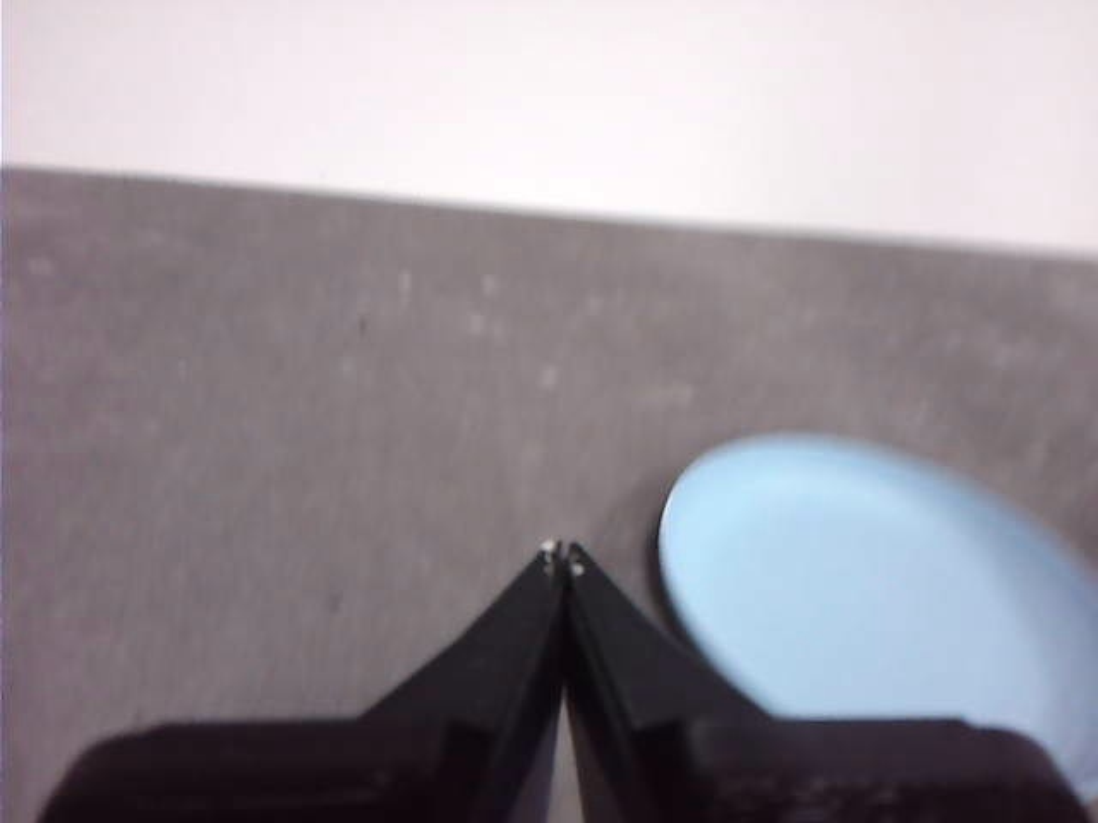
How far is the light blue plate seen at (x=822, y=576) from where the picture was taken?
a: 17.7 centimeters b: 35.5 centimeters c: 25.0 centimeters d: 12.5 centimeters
b
